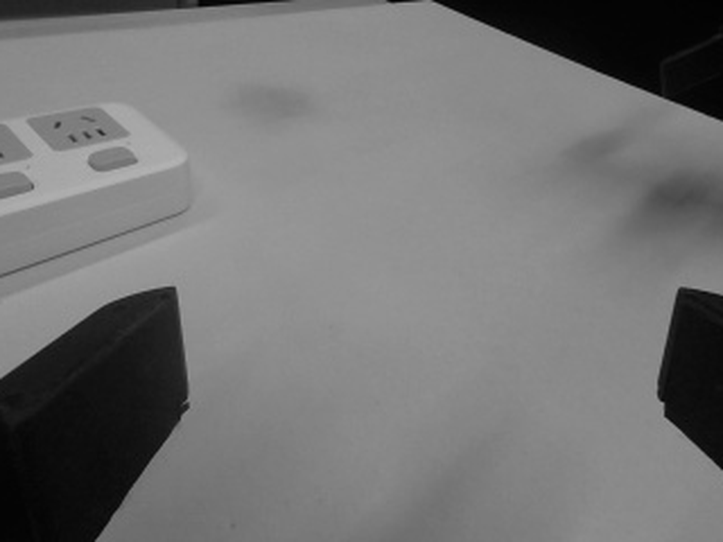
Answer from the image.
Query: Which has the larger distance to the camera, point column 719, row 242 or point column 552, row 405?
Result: Point column 719, row 242.
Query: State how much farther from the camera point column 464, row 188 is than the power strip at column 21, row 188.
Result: ~11.8 centimetres.
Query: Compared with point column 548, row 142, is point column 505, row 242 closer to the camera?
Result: Yes.
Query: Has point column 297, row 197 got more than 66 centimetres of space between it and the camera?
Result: No.
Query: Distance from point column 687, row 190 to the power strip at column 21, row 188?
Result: ~42.1 centimetres.
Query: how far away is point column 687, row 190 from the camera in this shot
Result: ~36.6 centimetres.
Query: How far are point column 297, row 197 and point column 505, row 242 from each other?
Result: ~11.8 centimetres.
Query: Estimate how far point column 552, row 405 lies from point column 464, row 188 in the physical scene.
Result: ~15.7 centimetres.
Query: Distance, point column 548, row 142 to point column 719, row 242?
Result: ~13.9 centimetres.
